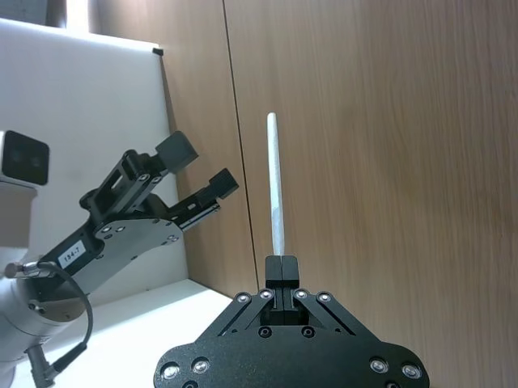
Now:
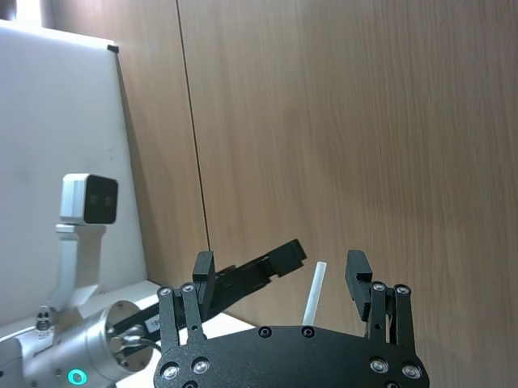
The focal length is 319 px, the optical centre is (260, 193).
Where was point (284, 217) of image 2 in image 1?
[335, 219]
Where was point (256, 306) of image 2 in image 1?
hidden
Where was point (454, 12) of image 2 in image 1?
out of view
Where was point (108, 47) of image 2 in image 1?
[153, 50]
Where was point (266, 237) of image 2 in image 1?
[315, 240]
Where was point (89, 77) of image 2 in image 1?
[135, 80]
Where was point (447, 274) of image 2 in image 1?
out of view
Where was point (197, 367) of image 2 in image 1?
on the gripper
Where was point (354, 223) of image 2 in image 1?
[416, 227]
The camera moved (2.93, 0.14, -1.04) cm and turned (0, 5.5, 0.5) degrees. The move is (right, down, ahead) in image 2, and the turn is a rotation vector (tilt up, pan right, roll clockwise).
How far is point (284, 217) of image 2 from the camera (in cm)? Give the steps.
In image 1: (335, 219)
Lens distortion: small
Corrected for the turn = (335, 219) rotated by (0, -5.5, -0.5) degrees = (304, 218)
Parallax in x = 304 - 284 = 20 px
Pixels from centre = 304 - 260 = 44 px
Depth = (focal length · move right - pixels from centre · move ahead) / parallax = (319 · 2.93 - 44 · (-1.04)) / 20 = (934.67 - (-45.76)) / 20 = 980.43 / 20 = 49.0 cm
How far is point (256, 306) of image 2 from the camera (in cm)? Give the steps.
In image 1: hidden, so can't triangulate
Depth ≈ 57.0 cm
